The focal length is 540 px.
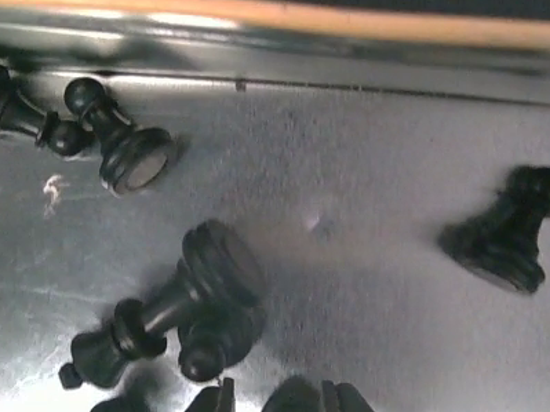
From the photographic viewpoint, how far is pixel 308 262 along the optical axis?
11.2 centimetres

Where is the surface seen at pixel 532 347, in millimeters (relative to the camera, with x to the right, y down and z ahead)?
(54, 30, 112)

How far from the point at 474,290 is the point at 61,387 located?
91 mm

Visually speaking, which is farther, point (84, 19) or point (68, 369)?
point (68, 369)

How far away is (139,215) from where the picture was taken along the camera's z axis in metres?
0.113

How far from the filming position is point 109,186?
98 mm

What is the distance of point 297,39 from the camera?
0.061 m

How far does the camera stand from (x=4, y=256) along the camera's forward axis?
0.375 feet

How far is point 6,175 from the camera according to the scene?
11.3 centimetres

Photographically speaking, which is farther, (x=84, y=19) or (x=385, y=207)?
(x=385, y=207)

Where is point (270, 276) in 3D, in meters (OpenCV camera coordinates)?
(-0.001, 0.015, 0.113)

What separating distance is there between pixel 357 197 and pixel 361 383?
4.0 centimetres

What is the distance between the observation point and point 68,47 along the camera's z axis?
9.1 centimetres

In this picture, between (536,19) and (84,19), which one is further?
(536,19)

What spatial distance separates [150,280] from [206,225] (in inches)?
0.90

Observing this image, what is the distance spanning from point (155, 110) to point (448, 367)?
81 mm

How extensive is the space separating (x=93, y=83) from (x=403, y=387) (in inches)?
3.50

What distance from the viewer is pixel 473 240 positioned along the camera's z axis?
10.6 cm

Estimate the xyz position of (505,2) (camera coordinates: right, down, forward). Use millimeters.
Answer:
(47, -41, 111)

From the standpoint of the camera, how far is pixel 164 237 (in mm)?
113

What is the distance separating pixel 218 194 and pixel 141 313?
0.093 feet
